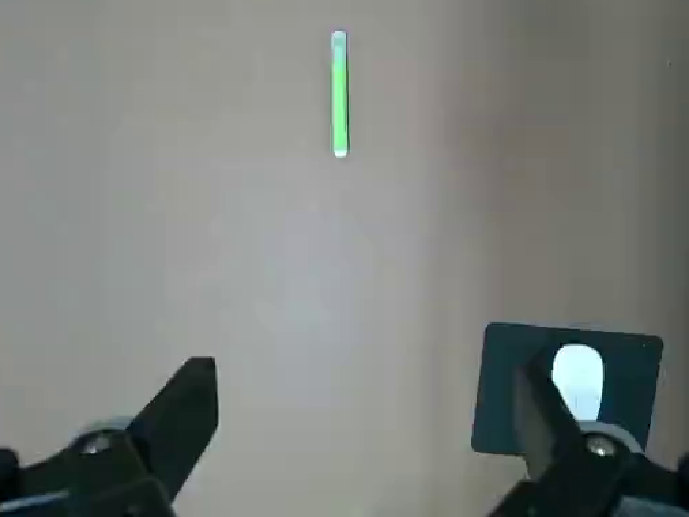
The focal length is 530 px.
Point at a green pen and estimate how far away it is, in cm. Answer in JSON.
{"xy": [338, 37], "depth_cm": 56.7}
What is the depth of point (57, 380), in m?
0.622
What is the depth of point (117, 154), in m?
0.587
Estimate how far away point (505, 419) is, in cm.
62.1
